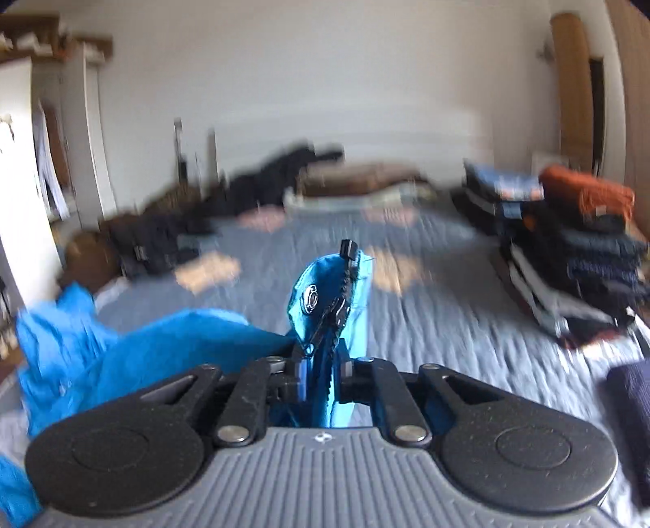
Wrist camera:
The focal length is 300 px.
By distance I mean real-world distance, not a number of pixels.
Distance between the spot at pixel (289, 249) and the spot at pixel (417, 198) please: ~0.74 metres
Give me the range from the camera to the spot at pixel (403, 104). Looks like 1.50 metres.
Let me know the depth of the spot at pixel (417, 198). The spot at pixel (417, 198) sits about 1.37 metres away.
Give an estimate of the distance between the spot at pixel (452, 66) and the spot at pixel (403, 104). Approximately 0.43 metres.
